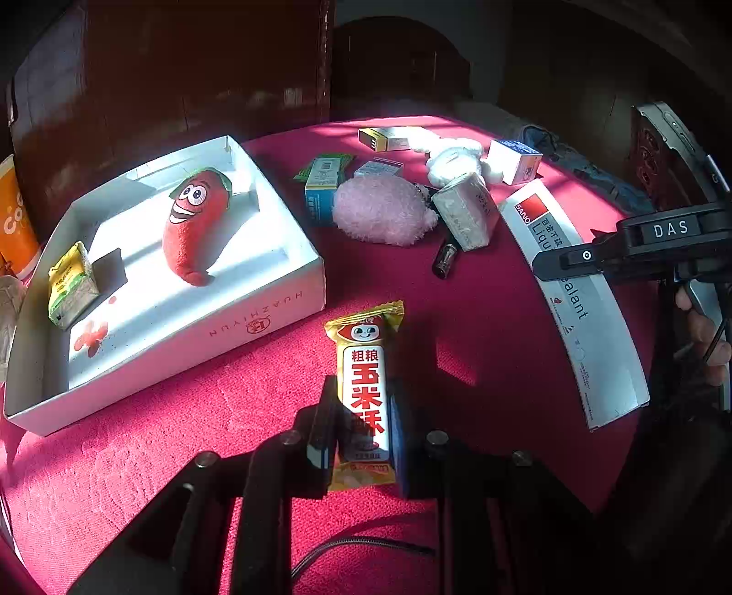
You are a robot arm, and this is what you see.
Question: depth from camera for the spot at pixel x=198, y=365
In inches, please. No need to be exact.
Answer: ~5 inches

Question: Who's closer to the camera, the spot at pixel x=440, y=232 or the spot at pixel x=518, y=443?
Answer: The spot at pixel x=518, y=443

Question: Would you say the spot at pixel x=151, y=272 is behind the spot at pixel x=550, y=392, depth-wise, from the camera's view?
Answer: Yes

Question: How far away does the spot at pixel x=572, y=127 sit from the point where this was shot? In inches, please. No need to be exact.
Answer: ~84 inches

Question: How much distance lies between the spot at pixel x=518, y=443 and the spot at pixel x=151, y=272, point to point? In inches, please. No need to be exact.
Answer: ~11 inches

